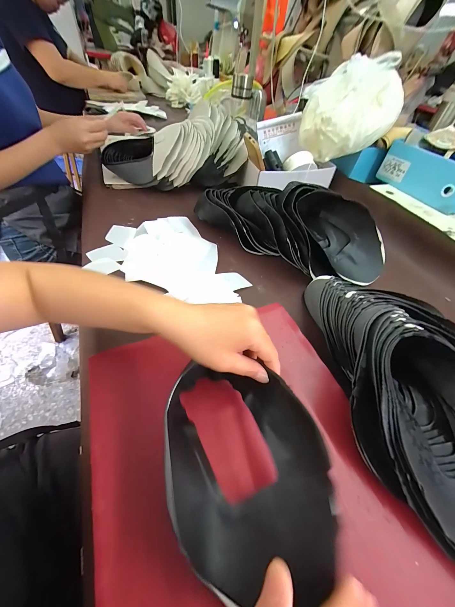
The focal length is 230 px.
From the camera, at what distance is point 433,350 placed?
0.29 m

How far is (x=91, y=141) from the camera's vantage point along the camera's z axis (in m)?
0.57

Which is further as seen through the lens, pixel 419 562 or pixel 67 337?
pixel 67 337

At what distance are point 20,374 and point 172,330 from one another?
1160 millimetres

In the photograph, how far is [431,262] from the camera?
50.5 cm

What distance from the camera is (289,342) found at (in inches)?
13.70

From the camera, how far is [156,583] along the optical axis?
188 mm

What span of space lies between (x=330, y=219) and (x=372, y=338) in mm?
304

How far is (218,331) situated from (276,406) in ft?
0.35

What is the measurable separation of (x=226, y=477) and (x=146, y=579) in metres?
0.09

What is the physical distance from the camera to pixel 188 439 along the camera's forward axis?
0.774 feet

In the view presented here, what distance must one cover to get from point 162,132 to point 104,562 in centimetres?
81.4

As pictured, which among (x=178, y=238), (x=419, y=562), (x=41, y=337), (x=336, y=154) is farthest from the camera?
(x=41, y=337)

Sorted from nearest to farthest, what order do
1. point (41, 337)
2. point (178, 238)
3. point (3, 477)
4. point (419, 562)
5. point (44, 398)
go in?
point (419, 562) < point (3, 477) < point (178, 238) < point (44, 398) < point (41, 337)

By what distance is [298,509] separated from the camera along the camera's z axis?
0.657 ft

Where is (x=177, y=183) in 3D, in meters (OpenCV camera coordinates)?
(-0.139, -0.332, 0.638)

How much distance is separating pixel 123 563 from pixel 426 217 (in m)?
0.79

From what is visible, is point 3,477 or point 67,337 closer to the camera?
point 3,477

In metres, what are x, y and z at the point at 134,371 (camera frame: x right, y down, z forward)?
(-0.126, 0.091, 0.312)

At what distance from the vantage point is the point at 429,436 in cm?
27.2

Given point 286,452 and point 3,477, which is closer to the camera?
point 286,452

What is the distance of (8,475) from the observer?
12.22 inches

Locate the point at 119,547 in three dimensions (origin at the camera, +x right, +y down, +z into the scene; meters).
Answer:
(-0.094, 0.210, 0.200)
